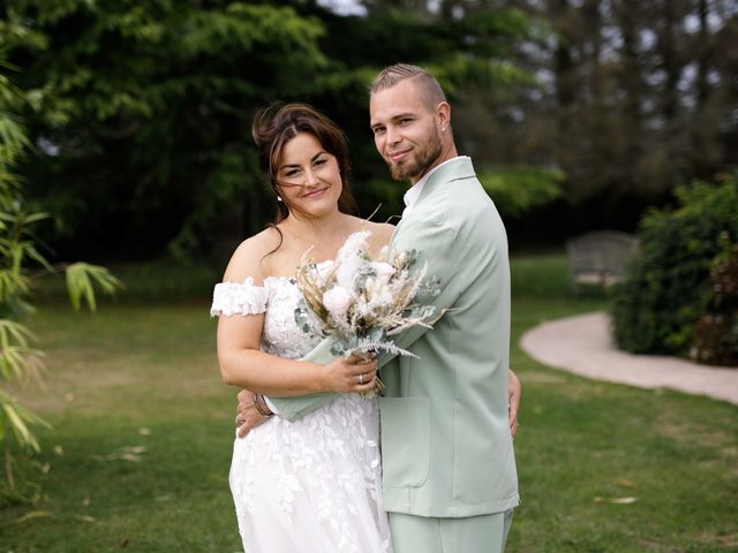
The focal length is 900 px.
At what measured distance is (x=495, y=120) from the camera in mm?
32719

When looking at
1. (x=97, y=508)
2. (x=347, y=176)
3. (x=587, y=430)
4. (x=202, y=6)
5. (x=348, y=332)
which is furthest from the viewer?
(x=202, y=6)

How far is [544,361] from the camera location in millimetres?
10359

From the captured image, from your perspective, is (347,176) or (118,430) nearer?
(347,176)

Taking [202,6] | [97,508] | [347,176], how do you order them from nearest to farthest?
1. [347,176]
2. [97,508]
3. [202,6]

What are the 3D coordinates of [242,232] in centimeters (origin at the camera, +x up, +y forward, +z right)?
(91, 1861, -260)

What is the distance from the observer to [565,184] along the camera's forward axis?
31453mm

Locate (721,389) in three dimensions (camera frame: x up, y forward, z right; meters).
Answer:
(-1.05, 8.38, 3.26)

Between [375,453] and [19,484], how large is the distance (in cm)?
409

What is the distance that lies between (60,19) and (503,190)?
28.1ft

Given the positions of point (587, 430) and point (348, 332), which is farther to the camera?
point (587, 430)

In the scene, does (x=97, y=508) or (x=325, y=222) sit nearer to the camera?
(x=325, y=222)

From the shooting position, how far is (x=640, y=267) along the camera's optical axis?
10562 mm

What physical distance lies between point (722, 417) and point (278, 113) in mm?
5793

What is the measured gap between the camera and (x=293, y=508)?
102 inches

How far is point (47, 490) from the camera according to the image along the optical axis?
239 inches

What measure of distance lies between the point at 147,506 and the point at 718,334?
20.8 ft

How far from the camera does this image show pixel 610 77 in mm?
29750

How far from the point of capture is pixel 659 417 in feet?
24.5

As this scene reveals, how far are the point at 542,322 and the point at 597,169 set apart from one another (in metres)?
17.4

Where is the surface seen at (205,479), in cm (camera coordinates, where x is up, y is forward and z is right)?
(-139, 616, -111)

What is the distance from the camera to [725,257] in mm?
9492

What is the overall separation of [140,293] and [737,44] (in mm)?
19247
